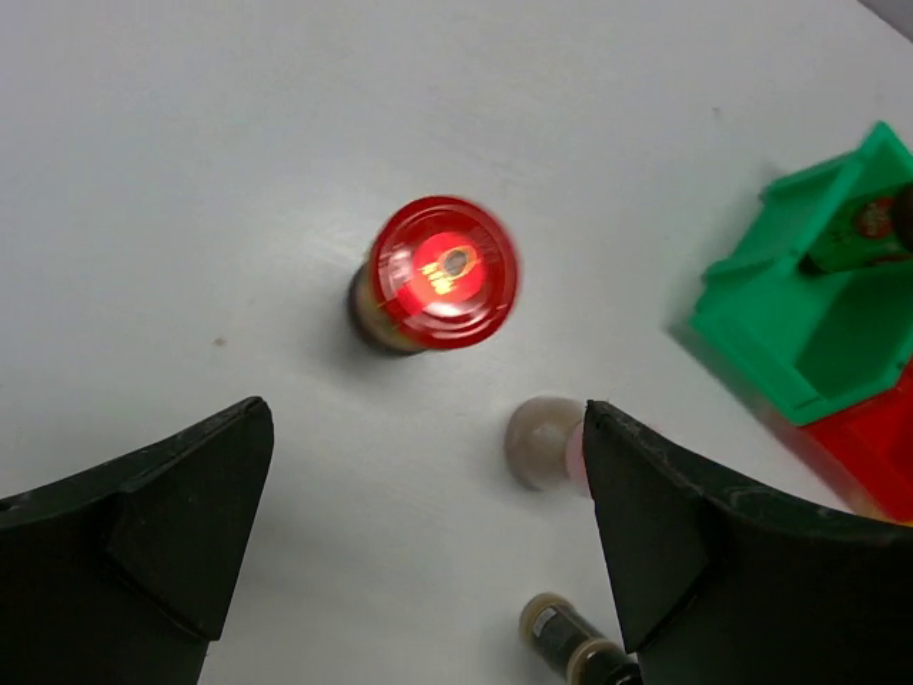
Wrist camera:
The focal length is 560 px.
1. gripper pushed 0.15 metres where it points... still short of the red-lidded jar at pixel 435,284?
no
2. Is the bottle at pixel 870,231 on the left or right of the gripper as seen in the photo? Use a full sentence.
With the gripper as reference, the bottle at pixel 870,231 sits to the right.
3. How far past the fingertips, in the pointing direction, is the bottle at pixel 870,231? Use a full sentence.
Ignoring sideways offset, the bottle at pixel 870,231 is ahead of the fingertips along the gripper's axis by 8.8 inches.
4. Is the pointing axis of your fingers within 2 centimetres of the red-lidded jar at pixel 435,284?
no
